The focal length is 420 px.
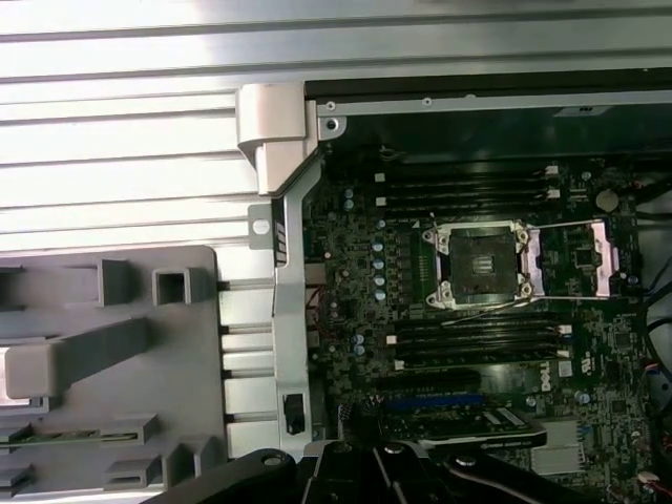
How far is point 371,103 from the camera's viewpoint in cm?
21.3

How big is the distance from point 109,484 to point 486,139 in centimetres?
40.5

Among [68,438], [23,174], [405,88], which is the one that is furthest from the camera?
[23,174]

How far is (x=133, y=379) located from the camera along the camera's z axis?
0.367 metres

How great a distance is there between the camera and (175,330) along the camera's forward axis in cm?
37.0

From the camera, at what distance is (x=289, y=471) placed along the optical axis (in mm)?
101

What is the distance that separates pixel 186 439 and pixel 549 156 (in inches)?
15.98

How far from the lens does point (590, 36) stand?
38.5 centimetres

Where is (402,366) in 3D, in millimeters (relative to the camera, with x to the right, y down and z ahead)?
(55, 89, 339)

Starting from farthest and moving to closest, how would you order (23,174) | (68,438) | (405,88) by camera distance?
(23,174)
(68,438)
(405,88)

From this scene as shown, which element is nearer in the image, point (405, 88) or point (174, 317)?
point (405, 88)

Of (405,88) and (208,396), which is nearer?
(405,88)

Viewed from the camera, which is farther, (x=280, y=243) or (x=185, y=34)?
(x=185, y=34)

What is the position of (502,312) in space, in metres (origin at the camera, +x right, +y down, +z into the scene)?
(0.145, 0.047, 0.360)

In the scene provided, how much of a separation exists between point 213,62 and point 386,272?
9.83 inches

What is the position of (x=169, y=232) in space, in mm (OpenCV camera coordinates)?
(-150, -23, 377)

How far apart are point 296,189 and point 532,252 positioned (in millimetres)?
233

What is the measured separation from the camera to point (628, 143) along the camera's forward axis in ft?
1.073

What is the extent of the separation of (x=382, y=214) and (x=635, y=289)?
235 mm

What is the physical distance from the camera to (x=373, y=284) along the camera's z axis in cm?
35.9

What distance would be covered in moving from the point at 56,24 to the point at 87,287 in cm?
24.4

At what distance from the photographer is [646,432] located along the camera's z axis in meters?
0.361

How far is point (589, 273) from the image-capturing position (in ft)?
1.199
